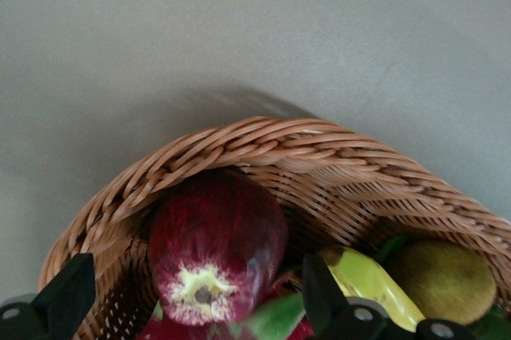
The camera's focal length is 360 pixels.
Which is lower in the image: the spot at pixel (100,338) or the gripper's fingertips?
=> The spot at pixel (100,338)
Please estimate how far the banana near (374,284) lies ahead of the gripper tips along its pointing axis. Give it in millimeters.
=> Around 24 mm
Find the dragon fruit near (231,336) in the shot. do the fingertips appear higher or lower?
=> Higher
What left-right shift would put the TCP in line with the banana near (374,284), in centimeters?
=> 9.2 cm right
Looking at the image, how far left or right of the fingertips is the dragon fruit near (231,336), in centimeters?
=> 1.5 cm right
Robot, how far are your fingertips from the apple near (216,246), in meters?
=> Around 0.023 m
